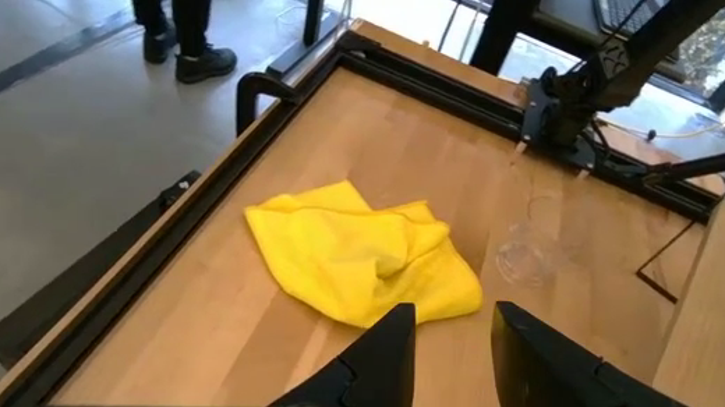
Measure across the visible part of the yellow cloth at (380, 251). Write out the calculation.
Real span ≈ 20.3 cm
Endpoints: (270, 267), (451, 241)
Span in the image = √((451 - 270)² + (267 - 241)²) = 183 px
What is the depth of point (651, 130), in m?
2.71
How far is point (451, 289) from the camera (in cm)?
46.5
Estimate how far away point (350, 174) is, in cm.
55.9
